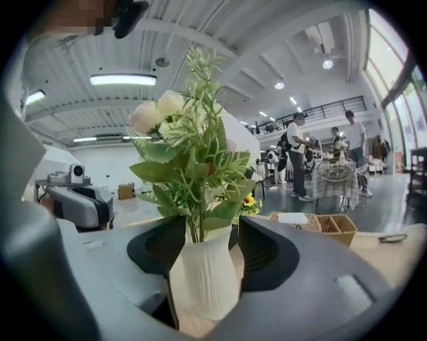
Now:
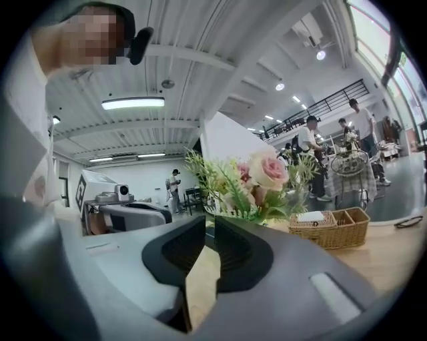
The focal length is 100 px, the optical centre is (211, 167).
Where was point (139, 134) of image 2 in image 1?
[126, 114]
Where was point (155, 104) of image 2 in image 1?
[146, 83]
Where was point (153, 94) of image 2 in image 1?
[145, 72]
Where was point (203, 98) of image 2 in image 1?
[198, 82]
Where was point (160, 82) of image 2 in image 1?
[155, 59]
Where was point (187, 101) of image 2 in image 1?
[181, 83]
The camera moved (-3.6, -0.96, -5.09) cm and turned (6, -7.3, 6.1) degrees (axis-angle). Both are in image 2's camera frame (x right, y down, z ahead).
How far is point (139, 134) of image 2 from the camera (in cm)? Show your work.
Same point in image 1: (126, 114)
Lens distortion: too large to triangulate
Depth ≈ 292.3 cm
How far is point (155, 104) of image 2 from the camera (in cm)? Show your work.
Same point in image 1: (146, 83)
Lens distortion: too large to triangulate
Depth ≈ 155.7 cm
